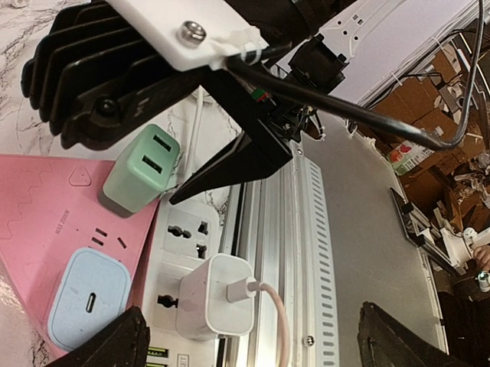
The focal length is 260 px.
> Report the distance the green charger lies ahead of the fingertips along the gripper's heading.
52mm
> How far must I translate sideways so my jaws align with the green charger?
55mm to the left
